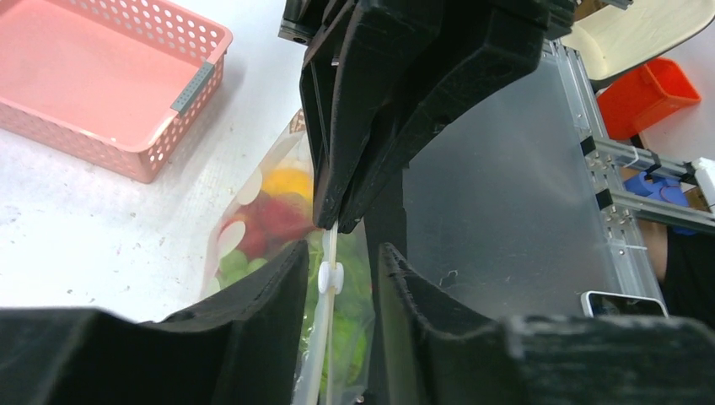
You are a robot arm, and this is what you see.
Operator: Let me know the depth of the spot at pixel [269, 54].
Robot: Roughly 22.2 inches from the viewpoint.
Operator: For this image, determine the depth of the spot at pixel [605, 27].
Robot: That's 66.3 inches.
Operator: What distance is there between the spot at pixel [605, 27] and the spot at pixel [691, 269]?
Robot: Estimated: 54.9 inches.
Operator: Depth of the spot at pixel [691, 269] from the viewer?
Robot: Looks like 30.9 inches.
